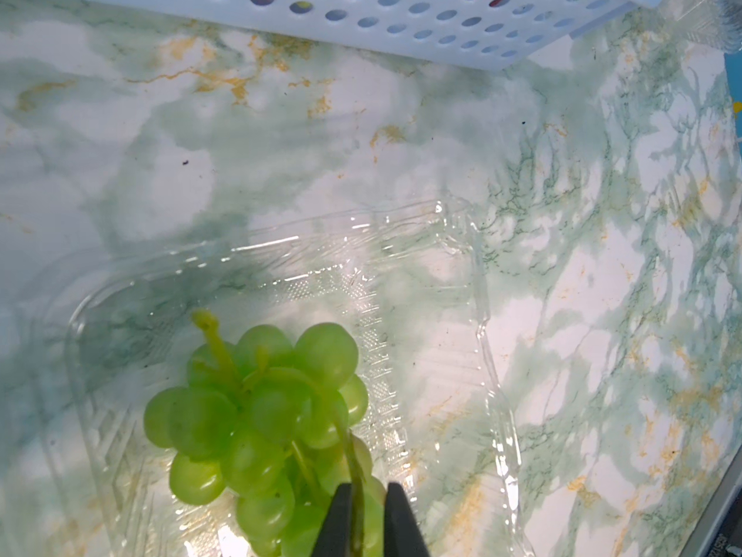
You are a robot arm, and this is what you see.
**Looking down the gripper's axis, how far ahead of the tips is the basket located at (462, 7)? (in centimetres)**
12.9 centimetres

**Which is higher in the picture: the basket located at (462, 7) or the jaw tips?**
the basket located at (462, 7)

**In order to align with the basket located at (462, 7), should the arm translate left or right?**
right

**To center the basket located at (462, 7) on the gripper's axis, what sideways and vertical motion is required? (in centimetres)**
4.1 centimetres to the right, then 10.9 centimetres up

